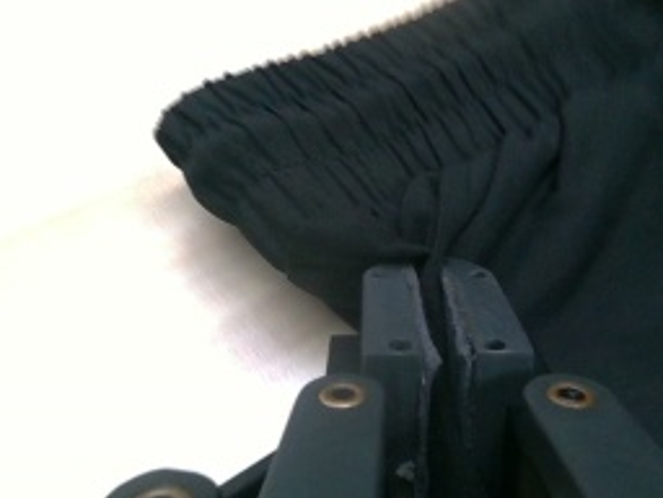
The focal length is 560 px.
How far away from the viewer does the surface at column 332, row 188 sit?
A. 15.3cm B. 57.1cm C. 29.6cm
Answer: A
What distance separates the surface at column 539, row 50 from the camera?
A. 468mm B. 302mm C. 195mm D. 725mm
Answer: C
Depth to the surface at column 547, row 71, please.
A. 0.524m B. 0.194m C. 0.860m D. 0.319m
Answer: B
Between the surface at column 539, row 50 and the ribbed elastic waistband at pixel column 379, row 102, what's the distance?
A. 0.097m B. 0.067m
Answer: B
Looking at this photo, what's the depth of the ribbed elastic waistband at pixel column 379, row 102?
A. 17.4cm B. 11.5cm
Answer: A
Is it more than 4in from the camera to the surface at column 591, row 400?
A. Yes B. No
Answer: B
